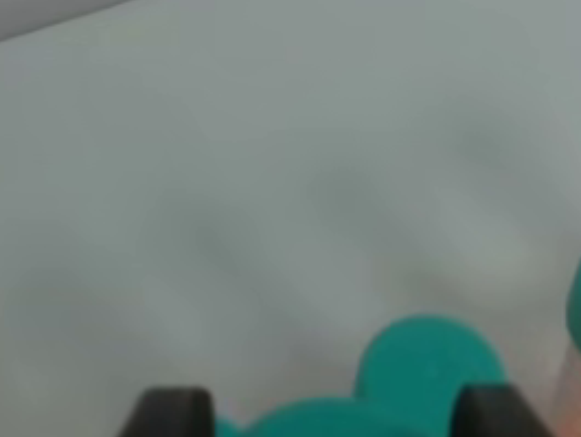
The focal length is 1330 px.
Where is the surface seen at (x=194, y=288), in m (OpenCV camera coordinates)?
(-0.027, 0.019, 0.369)

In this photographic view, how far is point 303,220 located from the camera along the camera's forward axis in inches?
15.16

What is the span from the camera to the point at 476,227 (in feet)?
1.263

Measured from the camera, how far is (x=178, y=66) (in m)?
0.421

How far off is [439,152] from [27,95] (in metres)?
0.128

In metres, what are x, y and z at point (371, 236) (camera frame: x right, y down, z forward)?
(0.023, 0.005, 0.382)

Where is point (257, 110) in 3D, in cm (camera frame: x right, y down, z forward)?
(-1.0, -3.3, 41.1)

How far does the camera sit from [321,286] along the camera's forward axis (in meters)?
0.371

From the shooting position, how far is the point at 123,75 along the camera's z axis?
41.8cm

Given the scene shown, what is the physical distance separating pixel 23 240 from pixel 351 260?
93 mm

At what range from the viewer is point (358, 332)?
1.186ft

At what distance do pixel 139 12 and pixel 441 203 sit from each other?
122 mm

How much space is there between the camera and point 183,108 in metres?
0.411

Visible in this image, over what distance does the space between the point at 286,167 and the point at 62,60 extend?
82 millimetres

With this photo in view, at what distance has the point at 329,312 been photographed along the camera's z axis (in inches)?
14.38

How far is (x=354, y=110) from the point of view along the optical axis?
0.412m

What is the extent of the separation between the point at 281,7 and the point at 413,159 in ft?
0.253

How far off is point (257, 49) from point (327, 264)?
0.087 metres
